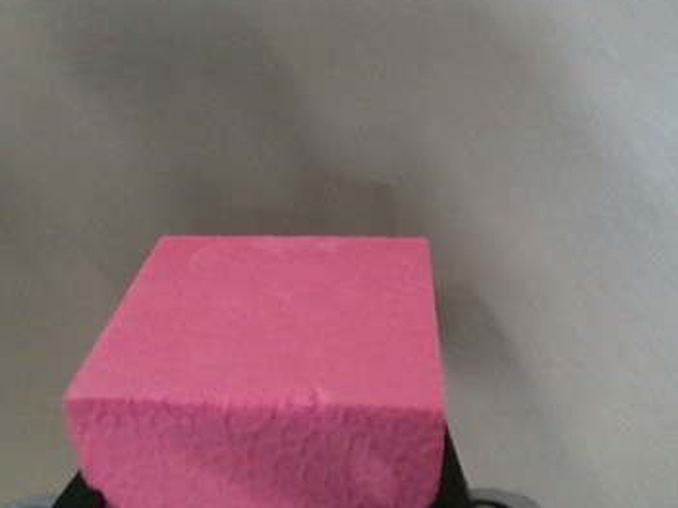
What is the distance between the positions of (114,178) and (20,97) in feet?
0.12

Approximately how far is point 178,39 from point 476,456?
14.1 cm

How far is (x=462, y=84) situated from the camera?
0.613ft

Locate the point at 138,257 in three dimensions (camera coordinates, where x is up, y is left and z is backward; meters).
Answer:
(-0.001, 0.059, -0.220)

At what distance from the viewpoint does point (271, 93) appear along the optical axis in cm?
19.8

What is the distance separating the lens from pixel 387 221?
200mm

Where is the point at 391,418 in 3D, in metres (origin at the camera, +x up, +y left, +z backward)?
(-0.025, -0.008, -0.117)

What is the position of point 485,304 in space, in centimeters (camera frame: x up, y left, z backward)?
(-1.3, -3.9, -20.0)

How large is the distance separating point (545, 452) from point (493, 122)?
90 millimetres

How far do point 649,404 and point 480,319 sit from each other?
0.157ft

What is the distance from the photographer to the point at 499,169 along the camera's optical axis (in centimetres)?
19.0

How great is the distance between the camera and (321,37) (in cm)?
19.2

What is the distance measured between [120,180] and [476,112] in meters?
0.10

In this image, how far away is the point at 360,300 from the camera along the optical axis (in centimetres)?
14.4

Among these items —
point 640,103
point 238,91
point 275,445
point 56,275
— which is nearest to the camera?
point 275,445

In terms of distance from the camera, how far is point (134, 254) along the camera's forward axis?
220mm

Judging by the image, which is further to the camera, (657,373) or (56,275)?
(56,275)

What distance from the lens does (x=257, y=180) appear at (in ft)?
0.67

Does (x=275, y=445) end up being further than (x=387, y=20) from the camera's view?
No

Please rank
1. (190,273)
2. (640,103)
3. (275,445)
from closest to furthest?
(275,445) → (190,273) → (640,103)

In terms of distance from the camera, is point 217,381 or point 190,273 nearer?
point 217,381

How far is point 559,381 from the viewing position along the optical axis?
7.93 inches
